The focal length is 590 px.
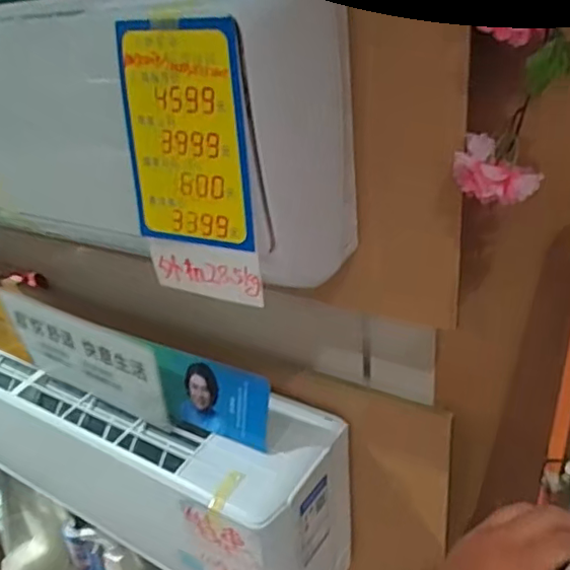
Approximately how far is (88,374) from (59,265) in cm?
40.6

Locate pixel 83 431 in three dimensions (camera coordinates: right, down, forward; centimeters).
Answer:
(-29.5, 21.5, 87.0)

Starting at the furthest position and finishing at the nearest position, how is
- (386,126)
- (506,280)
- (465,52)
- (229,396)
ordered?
(229,396)
(506,280)
(386,126)
(465,52)

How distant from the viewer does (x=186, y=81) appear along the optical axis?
0.453 m

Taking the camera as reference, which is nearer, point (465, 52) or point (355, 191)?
point (465, 52)

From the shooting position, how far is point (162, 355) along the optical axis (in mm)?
762

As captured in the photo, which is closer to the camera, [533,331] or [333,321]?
[533,331]

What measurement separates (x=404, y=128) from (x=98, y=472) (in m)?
1.196

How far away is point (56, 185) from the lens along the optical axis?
1.491m

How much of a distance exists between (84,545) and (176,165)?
991 mm

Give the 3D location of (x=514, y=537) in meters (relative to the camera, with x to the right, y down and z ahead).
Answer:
(0.169, 0.185, 0.435)

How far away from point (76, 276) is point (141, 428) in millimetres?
516

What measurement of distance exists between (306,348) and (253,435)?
30.4 centimetres

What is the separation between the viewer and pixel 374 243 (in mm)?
624

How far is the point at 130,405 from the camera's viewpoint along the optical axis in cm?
82.8

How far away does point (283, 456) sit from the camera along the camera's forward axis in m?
0.731

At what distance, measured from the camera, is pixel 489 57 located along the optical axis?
51.7 centimetres

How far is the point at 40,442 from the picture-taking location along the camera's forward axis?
1296 mm

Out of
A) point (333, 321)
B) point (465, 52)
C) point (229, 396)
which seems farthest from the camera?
point (333, 321)

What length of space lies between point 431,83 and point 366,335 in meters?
0.355

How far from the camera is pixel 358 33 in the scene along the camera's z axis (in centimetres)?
55.9

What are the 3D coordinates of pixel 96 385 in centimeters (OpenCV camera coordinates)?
(-27.6, 14.8, 87.1)

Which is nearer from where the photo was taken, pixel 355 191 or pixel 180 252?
pixel 180 252
